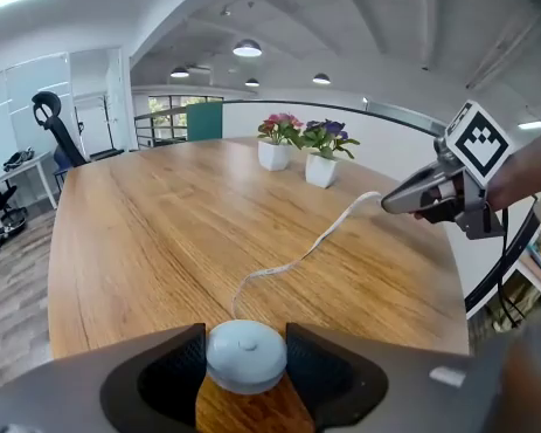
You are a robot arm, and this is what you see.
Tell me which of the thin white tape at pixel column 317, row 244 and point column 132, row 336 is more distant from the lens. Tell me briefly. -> The thin white tape at pixel column 317, row 244.
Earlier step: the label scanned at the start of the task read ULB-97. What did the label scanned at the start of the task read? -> ULB-97
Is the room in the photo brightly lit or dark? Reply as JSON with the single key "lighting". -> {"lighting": "brightly lit"}
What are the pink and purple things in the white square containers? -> Potted flowers
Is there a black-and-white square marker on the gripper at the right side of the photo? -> Yes
